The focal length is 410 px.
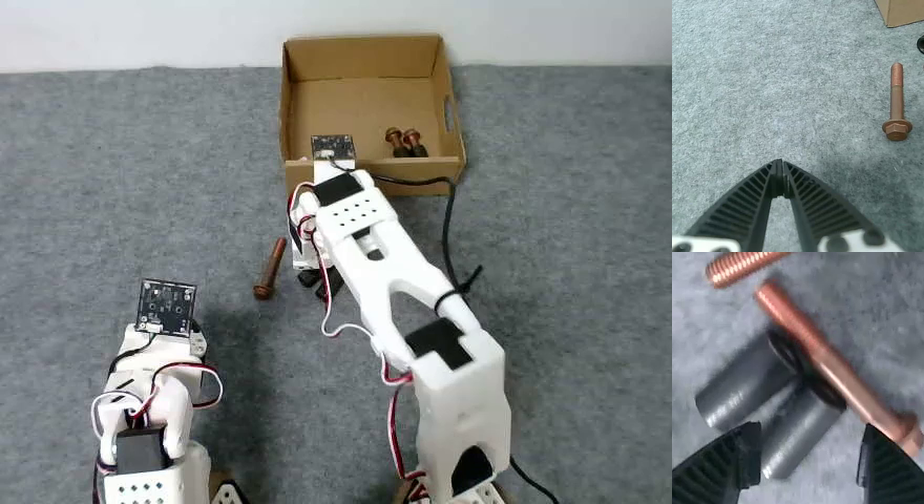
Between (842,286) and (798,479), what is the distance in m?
0.076

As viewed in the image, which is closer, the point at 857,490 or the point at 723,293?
the point at 723,293

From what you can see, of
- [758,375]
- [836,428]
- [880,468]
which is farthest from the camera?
[836,428]

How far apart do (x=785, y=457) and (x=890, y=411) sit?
39 millimetres

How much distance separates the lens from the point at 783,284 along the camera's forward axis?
5.30 inches

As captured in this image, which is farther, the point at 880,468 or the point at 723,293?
the point at 723,293

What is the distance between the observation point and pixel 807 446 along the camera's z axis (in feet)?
0.460

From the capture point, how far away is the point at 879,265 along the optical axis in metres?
0.131

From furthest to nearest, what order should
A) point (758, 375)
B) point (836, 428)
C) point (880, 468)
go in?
point (836, 428), point (758, 375), point (880, 468)

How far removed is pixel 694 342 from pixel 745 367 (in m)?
0.025

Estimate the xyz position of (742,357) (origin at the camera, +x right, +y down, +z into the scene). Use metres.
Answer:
(-0.018, -0.007, 0.131)

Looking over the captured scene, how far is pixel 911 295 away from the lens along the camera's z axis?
13.4 centimetres

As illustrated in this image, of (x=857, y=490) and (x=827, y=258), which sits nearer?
(x=827, y=258)

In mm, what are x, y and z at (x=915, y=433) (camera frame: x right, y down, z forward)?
(39, 18, 137)

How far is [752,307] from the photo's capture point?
13.8cm

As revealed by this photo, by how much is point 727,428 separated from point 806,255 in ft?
0.206

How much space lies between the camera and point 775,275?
0.134 metres

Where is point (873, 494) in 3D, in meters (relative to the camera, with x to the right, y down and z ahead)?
(0.018, 0.028, 0.099)

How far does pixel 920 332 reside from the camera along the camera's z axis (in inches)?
5.44

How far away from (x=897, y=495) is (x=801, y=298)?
0.069 m

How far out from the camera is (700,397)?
137 millimetres

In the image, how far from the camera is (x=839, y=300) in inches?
5.34
